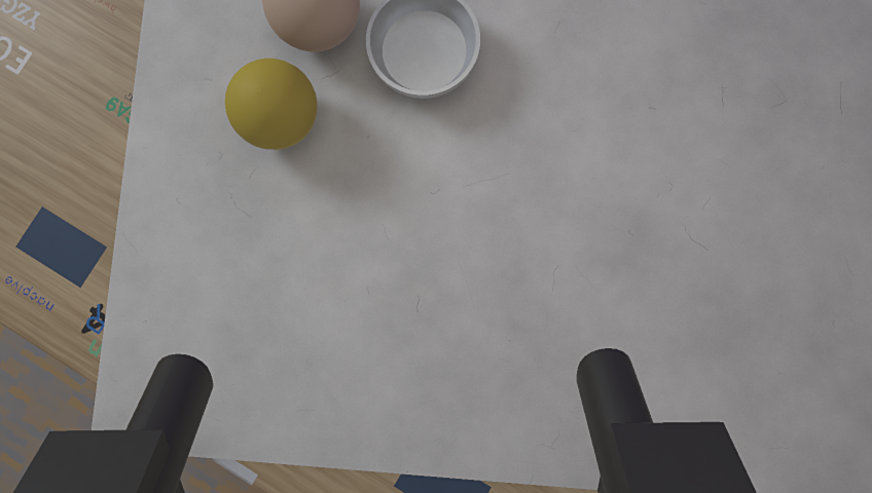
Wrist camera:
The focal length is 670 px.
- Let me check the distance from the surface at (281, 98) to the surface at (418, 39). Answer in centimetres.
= 10.7
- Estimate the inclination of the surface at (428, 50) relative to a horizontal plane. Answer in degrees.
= 0
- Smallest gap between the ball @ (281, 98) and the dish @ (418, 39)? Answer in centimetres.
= 4.0
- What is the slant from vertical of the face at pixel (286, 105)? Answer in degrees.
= 53
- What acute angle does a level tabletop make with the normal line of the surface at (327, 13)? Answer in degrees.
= 41
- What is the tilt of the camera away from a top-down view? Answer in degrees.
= 6
